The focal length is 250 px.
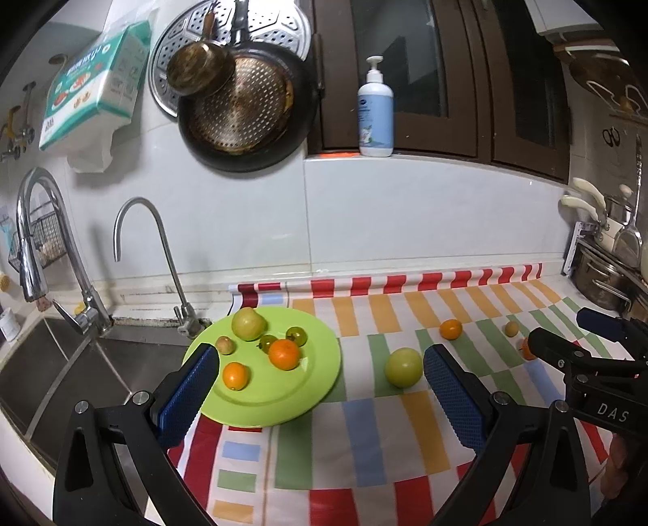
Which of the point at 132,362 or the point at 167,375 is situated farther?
the point at 132,362

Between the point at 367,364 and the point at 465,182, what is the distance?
363mm

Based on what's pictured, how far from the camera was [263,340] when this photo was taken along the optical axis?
328 millimetres

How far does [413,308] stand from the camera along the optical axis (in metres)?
0.414

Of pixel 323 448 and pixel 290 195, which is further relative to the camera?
pixel 290 195

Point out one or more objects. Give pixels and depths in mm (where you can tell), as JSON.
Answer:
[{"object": "soap bottle", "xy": [375, 109], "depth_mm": 330}, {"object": "small tan fruit", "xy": [511, 328], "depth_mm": 313}, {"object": "lime-green plate", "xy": [263, 408], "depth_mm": 246}, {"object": "large green fruit", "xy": [403, 367], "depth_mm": 262}, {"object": "steel sink", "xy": [60, 364]}]

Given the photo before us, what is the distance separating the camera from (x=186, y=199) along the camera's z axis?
38.4 centimetres

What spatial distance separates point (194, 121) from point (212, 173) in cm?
10.2

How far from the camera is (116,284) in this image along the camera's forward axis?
0.456m

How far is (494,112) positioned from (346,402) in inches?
24.73

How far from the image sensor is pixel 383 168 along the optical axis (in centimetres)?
37.5

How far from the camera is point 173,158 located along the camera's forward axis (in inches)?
13.61

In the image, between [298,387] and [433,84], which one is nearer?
[298,387]

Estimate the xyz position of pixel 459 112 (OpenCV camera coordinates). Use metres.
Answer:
(0.287, -0.336, 0.374)

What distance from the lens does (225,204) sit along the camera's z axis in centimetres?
39.5

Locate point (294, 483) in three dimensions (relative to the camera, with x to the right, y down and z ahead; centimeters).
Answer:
(-2.5, 19.8, 17.5)

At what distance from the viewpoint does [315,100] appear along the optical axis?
30.9cm

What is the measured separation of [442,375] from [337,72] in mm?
487
